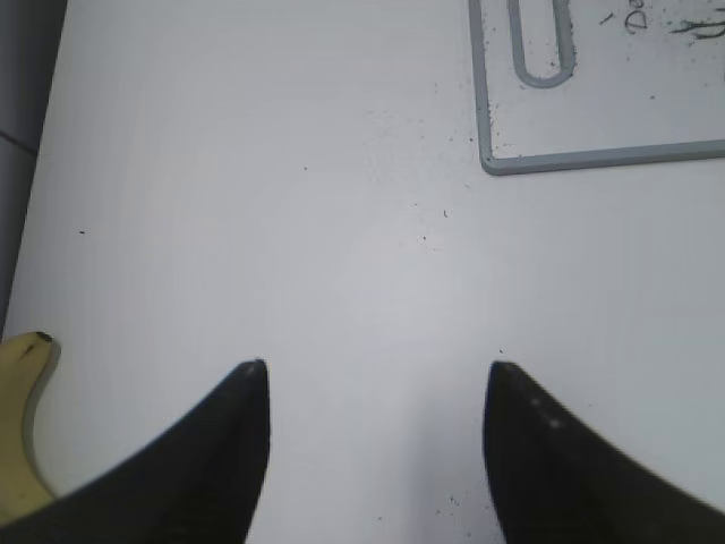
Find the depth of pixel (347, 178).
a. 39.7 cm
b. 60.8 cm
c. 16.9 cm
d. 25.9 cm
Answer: a.
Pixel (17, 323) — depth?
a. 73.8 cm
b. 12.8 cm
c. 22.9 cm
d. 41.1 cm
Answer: d.
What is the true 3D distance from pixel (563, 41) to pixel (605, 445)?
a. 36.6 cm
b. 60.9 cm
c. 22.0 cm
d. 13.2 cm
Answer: a.
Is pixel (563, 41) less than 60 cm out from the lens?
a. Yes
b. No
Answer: a.
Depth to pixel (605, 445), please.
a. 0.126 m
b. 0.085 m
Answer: b.
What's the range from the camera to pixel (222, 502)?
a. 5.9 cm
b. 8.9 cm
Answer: b.
